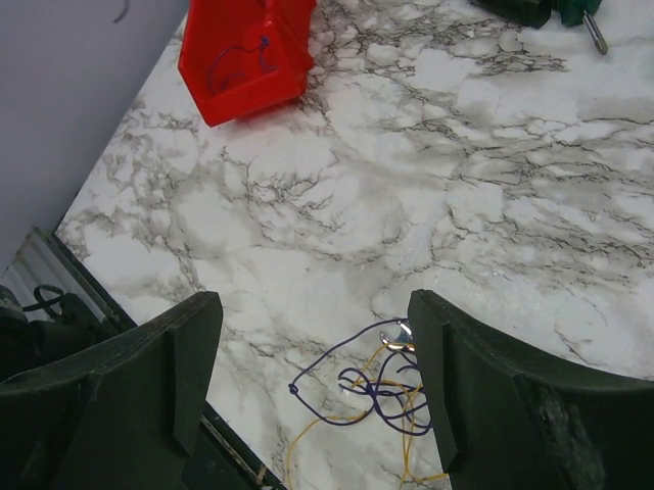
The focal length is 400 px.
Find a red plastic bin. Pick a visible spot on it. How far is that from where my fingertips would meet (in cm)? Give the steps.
Where the fingertips would meet: at (313, 300), depth: about 14.9 cm
Red plastic bin: at (246, 60), depth: about 48.0 cm
Forward = object depth - fingertip depth = 48.0 - 14.9 = 33.1 cm
Right of the fingertips: about -9.4 cm
Down from the fingertips: about -24.4 cm
Total distance = sqrt(forward^2 + right^2 + down^2) = sqrt(33.1^2 + (-9.4)^2 + (-24.4)^2) = 42.2 cm
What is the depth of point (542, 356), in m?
0.083
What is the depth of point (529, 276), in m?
0.264
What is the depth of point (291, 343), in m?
0.336
